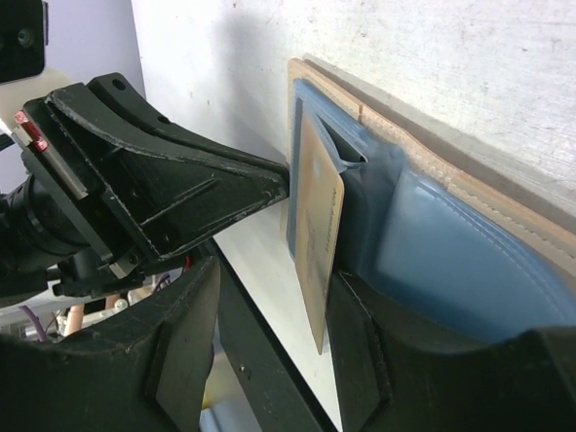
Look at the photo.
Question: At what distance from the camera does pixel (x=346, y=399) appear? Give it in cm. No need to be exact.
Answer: 10 cm.

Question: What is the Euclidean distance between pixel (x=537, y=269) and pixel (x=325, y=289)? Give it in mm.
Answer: 75 mm.

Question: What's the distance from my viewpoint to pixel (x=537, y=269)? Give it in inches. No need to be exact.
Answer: 3 in.

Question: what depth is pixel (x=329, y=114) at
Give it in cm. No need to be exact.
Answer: 14 cm.

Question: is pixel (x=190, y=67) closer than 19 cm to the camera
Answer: No.

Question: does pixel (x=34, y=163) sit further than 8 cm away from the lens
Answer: Yes.

